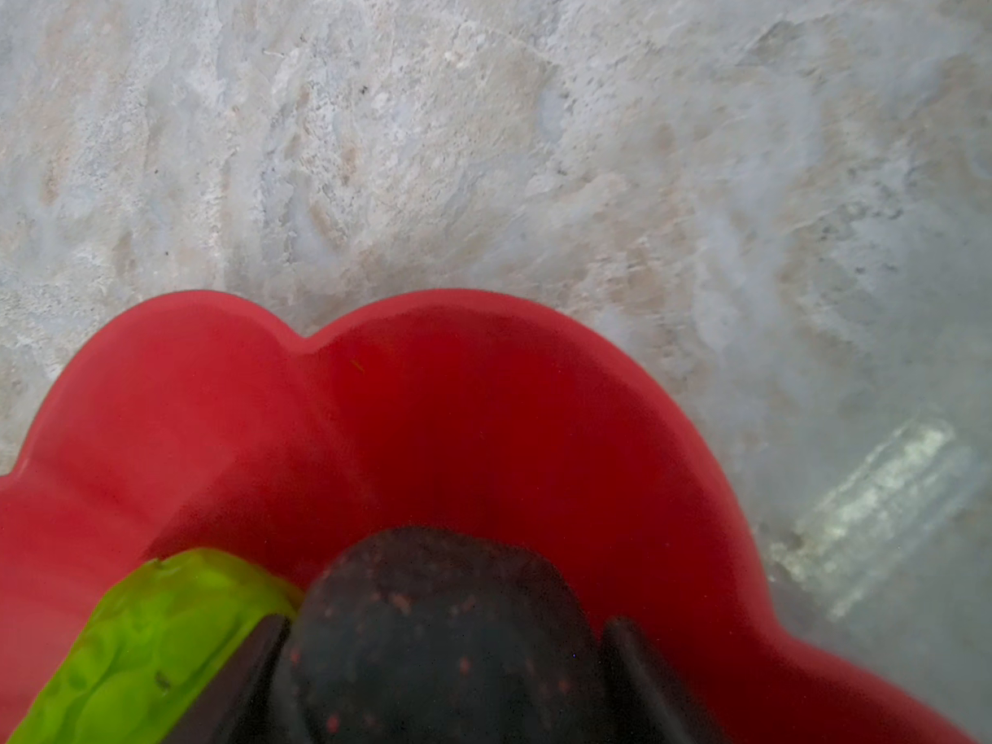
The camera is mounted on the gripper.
**Question:** If the bumpy green toy citrus @ column 127, row 693 were knocked straight sideways toward the farther of the photo's left and right edges, which edge would it head for, left or right?
**Answer:** right

**Question:** Dragging the bumpy green toy citrus @ column 127, row 693 to the left in the image: away from the centre or toward the centre?
**Answer:** away from the centre

